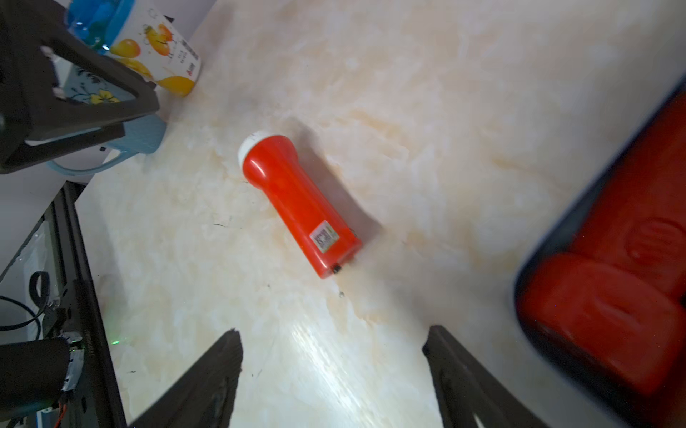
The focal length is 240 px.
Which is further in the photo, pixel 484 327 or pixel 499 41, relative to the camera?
pixel 499 41

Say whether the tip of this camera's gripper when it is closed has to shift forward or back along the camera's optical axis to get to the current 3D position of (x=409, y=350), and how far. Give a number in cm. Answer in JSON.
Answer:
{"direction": "forward", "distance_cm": 5.6}

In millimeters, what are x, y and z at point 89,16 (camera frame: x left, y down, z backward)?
(252, -182, -244)

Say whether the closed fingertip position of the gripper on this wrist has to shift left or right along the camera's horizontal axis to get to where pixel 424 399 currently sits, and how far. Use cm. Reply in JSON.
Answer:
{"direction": "right", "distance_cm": 5.2}

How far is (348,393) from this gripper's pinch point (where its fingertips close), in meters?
0.091

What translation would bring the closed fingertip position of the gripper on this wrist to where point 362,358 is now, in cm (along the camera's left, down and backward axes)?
(-1.7, 4.4, -6.6)

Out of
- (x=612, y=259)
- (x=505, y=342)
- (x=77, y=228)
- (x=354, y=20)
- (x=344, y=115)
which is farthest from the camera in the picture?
(x=77, y=228)

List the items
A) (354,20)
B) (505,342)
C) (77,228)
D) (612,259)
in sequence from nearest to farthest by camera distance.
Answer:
(612,259) < (505,342) < (354,20) < (77,228)

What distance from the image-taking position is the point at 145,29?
267 millimetres

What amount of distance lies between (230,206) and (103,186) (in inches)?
11.40

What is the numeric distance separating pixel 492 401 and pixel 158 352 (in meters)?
0.292

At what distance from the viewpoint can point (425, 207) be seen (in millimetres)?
171

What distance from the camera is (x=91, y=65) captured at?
15.4 centimetres

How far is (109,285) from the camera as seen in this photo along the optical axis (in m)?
0.304

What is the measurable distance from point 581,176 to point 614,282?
7.6 cm

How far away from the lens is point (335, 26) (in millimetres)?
261

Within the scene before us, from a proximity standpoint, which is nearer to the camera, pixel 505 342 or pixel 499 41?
pixel 505 342

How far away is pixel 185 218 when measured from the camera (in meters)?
0.278

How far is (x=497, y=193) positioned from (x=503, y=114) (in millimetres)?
54

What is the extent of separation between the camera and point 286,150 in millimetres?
193

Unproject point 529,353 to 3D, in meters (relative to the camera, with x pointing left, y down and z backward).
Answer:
(-0.103, 0.072, -0.127)

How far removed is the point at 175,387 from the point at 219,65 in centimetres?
37.5

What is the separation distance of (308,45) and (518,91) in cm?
21.3

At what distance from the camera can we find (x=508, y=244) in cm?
14.5

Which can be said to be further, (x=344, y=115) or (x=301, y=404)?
(x=344, y=115)

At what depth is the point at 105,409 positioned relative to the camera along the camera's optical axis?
243 mm

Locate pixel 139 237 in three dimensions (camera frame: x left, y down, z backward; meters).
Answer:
(0.250, 0.035, -0.305)
